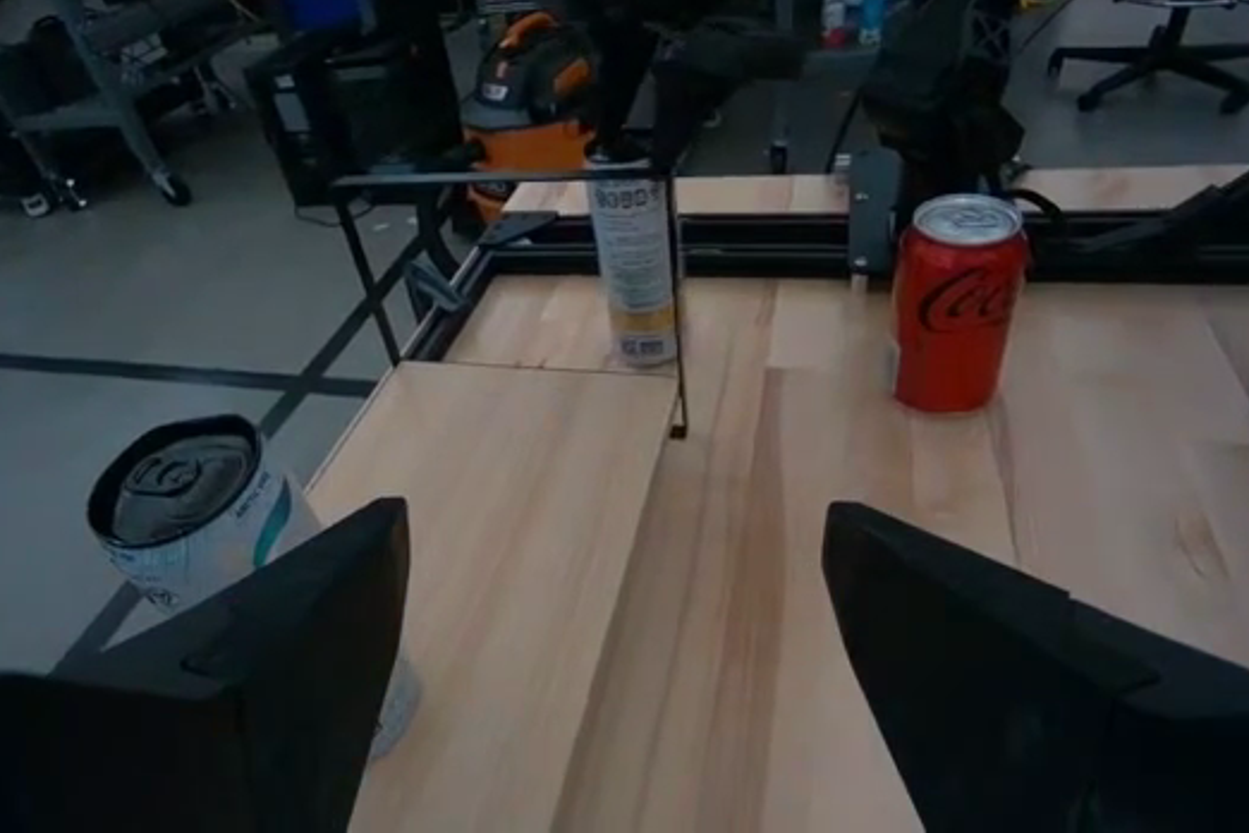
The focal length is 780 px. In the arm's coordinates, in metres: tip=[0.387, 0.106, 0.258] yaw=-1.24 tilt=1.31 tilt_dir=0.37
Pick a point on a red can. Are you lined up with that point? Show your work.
Red can: at (963, 254)
Where the gripper would land if lowered straight down: below the image
Gap right in the image ~ 0.181 m
Gap up in the image ~ 0.300 m
Image right, in the arm's axes = (cos(yaw), sin(yaw)) = (cos(-1.24), sin(-1.24)) = (0.325, -0.946)
Image up, in the arm's axes = (-sin(yaw), cos(yaw)) = (0.946, 0.325)
Move = gap right * image right + gap up * image up = 0.181 * (0.325, -0.946) + 0.300 * (0.946, 0.325) = (0.343, -0.074) m
Target = tip + move = (0.387, 0.106) + (0.343, -0.074) = (0.730, 0.032) m
Distance to move = sqrt(0.343**2 + (-0.074)**2) = 0.351 m
Lined up (within 0.02 m)? 0.351 >= 0.02, so no
